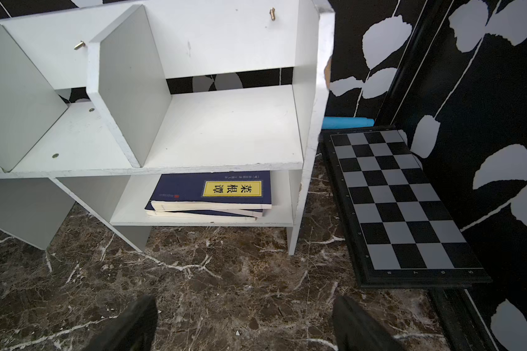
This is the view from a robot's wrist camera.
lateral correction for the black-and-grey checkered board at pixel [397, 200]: right
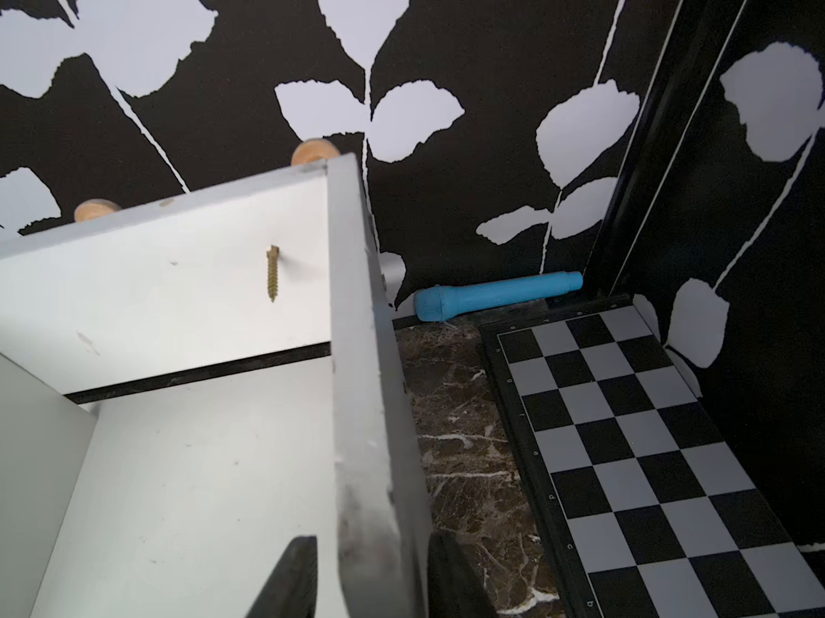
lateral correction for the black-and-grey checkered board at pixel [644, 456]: right
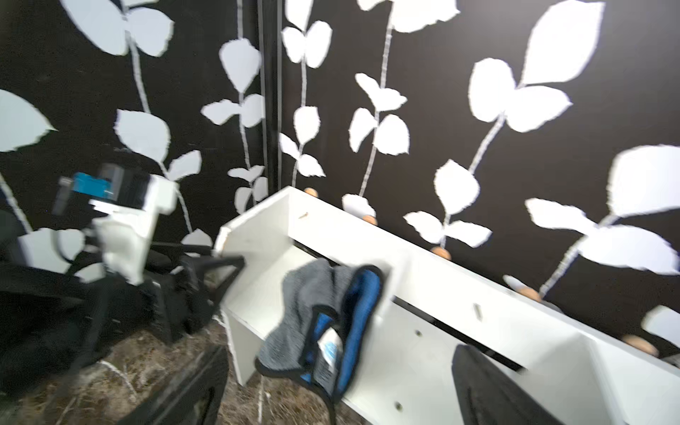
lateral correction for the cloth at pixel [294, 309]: left
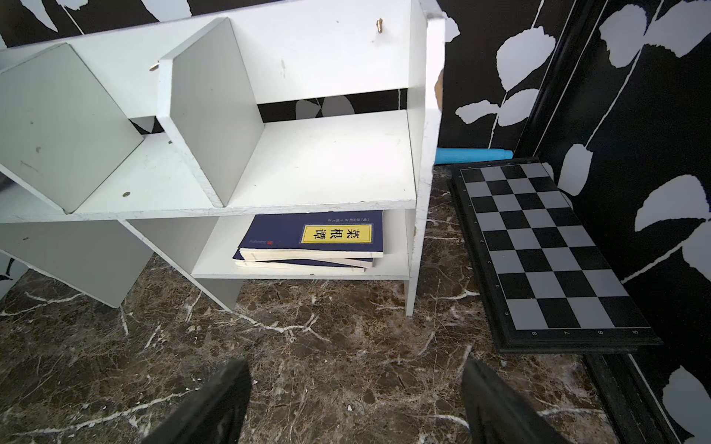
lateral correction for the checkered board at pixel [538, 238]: right
